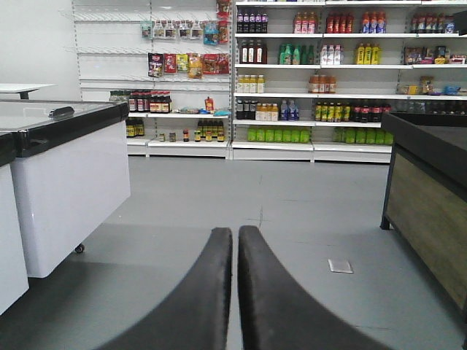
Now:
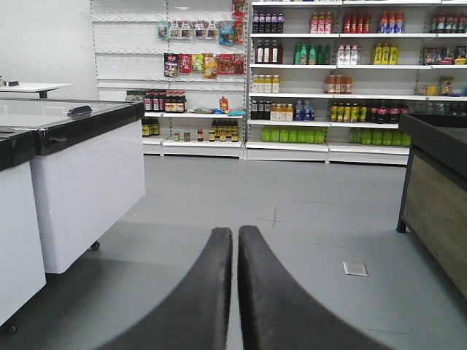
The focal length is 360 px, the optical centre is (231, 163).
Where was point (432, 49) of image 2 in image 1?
[413, 49]
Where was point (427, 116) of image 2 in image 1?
[409, 115]
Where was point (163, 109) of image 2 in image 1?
[148, 110]
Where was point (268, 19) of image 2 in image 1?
[252, 19]
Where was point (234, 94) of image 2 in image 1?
[219, 94]
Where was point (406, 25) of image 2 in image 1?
[387, 26]
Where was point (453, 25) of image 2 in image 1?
[433, 25]
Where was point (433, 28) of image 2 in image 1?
[414, 29]
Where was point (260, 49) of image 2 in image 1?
[244, 49]
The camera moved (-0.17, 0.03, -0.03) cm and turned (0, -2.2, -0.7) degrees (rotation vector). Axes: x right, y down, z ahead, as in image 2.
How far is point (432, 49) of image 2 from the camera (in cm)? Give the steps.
Match in image 1: (413, 49)
Lens distortion: small
Without the rotation = (413, 49) rotated by (0, 2.2, 0.7) degrees = (432, 49)
Disparity in x = 432 - 432 = 0 px, too small to triangulate
Depth ≈ 363.8 cm
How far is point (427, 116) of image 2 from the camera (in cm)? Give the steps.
Match in image 1: (409, 115)
Lens distortion: small
Without the rotation = (409, 115) rotated by (0, 2.2, 0.7) degrees = (427, 116)
Disparity in x = 427 - 427 = 0 px, too small to triangulate
Depth ≈ 205.0 cm
